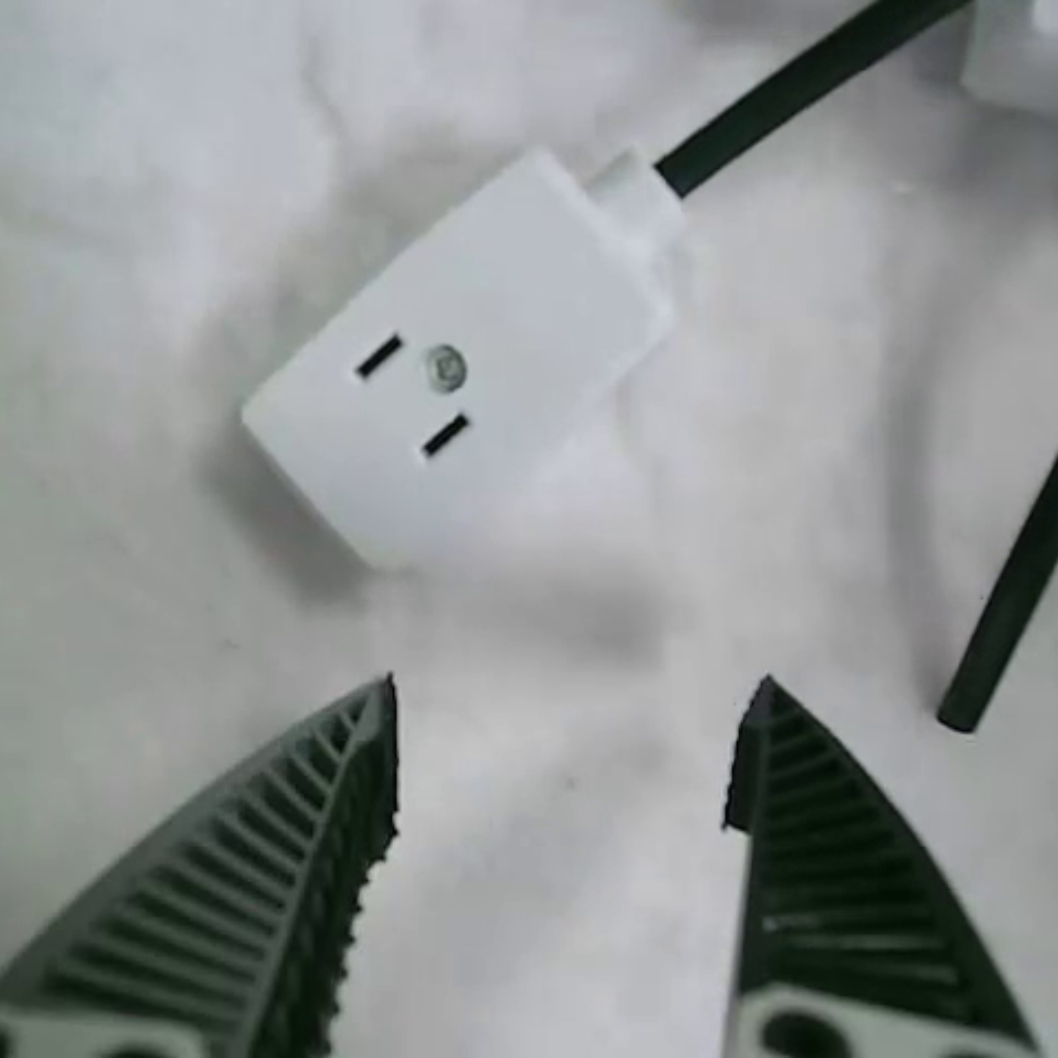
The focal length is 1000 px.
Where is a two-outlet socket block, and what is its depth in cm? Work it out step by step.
Location: (505, 320)
Edges: (315, 508), (653, 170)
Span in the image = sqrt((653 - 315)^2 + (508 - 170)^2) = 478 px
Real span: about 4.9 cm
Distance from the camera = focal length * real span / span in the image = 1000 * 4.9 / 478 = 10.3 cm
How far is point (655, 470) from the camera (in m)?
0.121
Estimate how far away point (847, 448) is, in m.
0.118
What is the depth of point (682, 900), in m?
0.132
